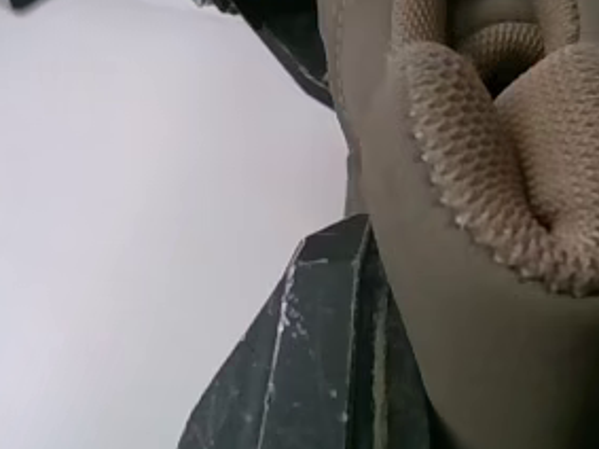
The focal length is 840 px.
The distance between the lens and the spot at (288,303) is 0.069 metres.
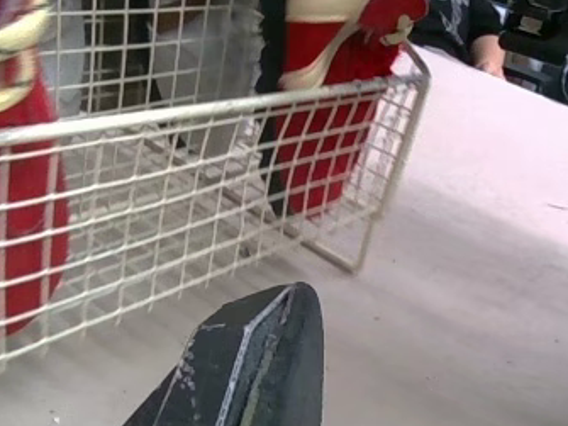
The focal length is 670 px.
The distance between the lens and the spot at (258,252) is 0.320 metres.
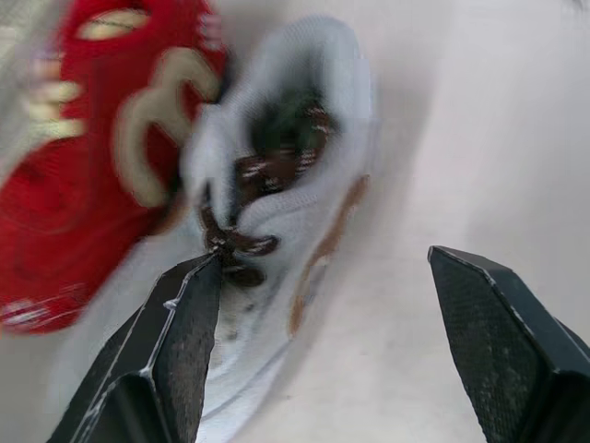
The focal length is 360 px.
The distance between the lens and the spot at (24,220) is 0.117 metres.
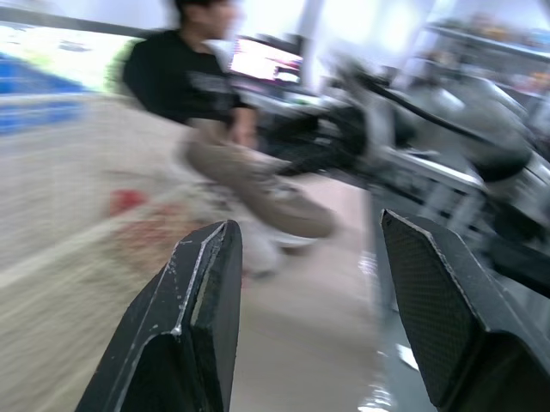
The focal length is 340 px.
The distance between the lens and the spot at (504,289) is 0.061 metres.
